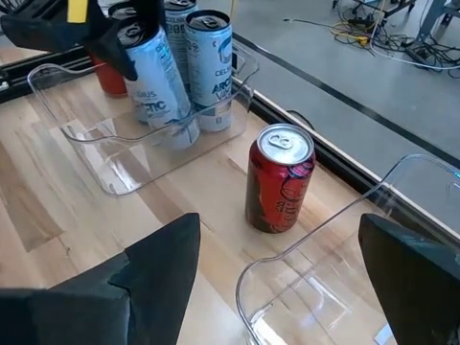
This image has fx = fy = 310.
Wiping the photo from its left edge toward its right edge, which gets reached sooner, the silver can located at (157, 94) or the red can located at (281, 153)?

the silver can

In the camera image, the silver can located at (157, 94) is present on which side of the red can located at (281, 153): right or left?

left

